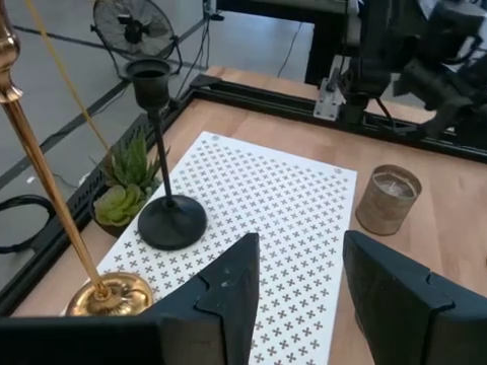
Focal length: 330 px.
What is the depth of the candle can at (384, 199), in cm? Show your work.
True size ≈ 7.0 cm
Edges: (366, 188), (407, 212)
Size in the image = √((407 - 366)² + (212 - 188)²) = 48 px
Distance from the camera = focal length × true size / size in the image = 330 × 7.0 / 48 = 48.1 cm
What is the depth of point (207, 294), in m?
0.065
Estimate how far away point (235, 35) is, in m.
2.974
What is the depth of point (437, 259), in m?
0.509
